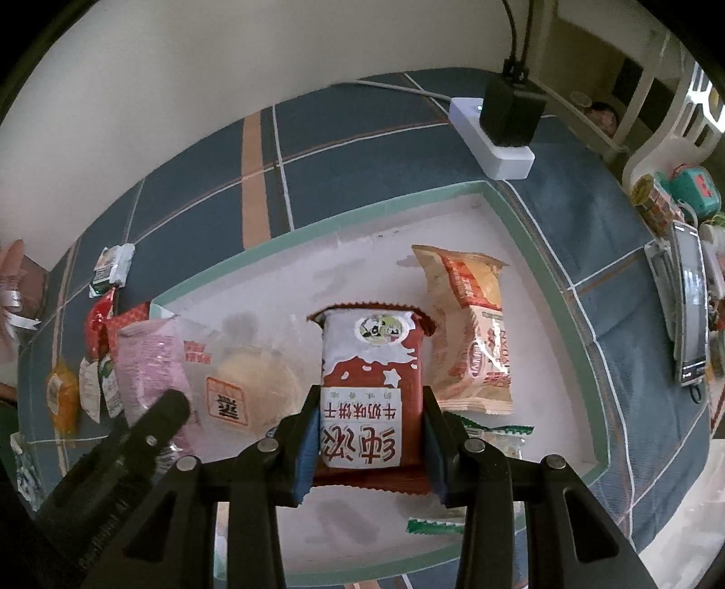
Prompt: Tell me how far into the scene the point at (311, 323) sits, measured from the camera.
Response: I'd say 7.3 inches.

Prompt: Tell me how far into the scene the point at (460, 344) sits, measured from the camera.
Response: I'd say 5.3 inches.

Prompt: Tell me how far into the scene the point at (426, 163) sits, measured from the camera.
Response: I'd say 8.8 inches.

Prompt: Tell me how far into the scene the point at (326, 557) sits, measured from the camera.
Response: I'd say 5.3 inches.

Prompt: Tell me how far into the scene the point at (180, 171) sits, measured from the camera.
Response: I'd say 10.7 inches.

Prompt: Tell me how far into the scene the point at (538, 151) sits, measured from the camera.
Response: I'd say 8.7 inches.

